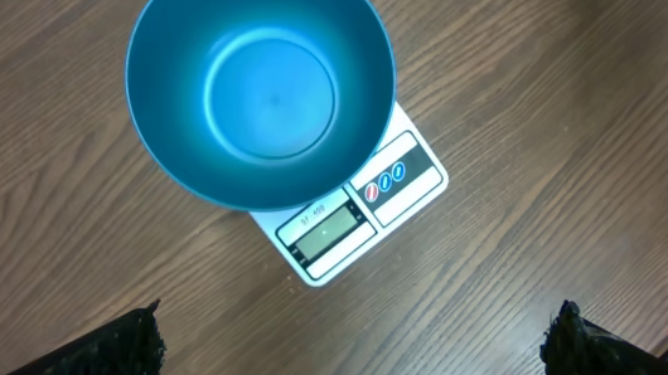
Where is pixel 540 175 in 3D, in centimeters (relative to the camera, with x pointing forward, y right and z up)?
(36.3, 18.9, 1.1)

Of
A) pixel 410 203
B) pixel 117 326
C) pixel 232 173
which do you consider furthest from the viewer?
pixel 410 203

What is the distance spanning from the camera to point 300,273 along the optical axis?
343mm

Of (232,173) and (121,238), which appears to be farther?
(121,238)

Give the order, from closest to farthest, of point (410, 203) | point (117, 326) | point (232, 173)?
1. point (117, 326)
2. point (232, 173)
3. point (410, 203)

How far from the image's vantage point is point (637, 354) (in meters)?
0.069

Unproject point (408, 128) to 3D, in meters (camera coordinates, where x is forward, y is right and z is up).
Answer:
(0.340, 0.063, 0.049)

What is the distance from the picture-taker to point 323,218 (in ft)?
1.115

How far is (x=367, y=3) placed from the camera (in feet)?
0.846

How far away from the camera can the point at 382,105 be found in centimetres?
27.0

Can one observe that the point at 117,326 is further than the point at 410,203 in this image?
No

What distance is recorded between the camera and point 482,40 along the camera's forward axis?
362mm

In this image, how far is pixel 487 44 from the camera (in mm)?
362

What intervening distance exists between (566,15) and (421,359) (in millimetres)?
342

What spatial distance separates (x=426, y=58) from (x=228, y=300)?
0.273m

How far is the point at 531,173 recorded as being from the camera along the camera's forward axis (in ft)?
1.191

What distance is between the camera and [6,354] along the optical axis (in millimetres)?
354

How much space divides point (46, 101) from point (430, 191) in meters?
0.331

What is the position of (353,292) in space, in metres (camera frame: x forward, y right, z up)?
(0.359, 0.018, -0.092)

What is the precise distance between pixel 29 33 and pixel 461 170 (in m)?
0.384

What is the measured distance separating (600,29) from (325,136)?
0.280 meters

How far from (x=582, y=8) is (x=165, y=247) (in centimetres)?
43.3
